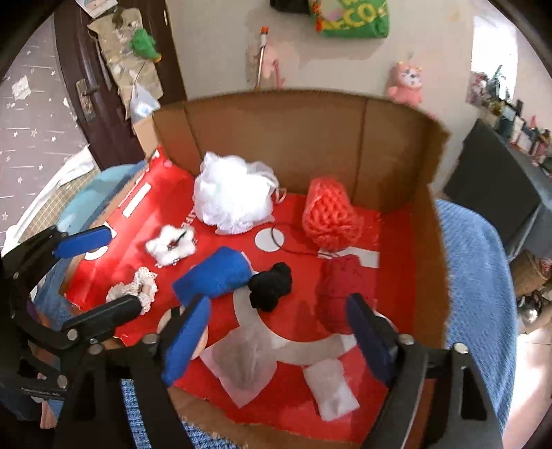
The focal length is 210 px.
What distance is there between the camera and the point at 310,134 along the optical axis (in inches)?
8.05

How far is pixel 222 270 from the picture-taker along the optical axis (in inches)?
7.53

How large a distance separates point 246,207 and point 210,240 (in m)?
0.062

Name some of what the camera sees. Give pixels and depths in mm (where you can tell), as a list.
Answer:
- blue cloth roll [216, 275]: 188 mm
- translucent bag [242, 360]: 139 mm
- white mesh pouf [230, 193]
- dark red knit bunny [341, 291]: 156 mm
- blue knit blanket [474, 270]
- orange knit ball [330, 218]: 189 mm

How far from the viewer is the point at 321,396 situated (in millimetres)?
114

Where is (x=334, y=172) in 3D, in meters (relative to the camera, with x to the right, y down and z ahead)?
(0.065, -0.059, 0.229)

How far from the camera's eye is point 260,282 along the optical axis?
166 millimetres

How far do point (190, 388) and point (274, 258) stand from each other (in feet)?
0.495

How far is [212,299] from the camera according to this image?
189mm

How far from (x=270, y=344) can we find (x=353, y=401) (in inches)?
3.32

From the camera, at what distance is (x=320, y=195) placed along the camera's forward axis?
0.659 ft

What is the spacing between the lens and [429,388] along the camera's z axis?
0.069 meters

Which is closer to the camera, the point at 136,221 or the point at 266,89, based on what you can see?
the point at 266,89

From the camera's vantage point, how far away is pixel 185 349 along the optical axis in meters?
0.072

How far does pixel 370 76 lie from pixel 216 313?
1138 mm

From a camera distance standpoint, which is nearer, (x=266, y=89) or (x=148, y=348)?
(x=148, y=348)

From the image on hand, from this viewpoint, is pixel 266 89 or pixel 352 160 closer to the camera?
pixel 266 89

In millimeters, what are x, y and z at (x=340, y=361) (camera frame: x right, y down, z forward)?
(53, 110, 141)
